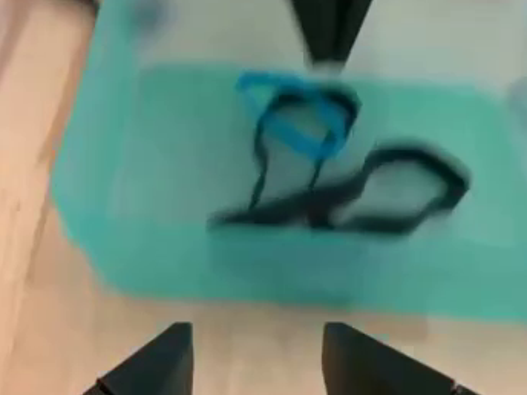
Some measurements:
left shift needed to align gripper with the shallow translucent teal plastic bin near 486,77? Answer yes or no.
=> No
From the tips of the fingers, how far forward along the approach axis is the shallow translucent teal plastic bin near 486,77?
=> 25.2 centimeters in the pointing direction.
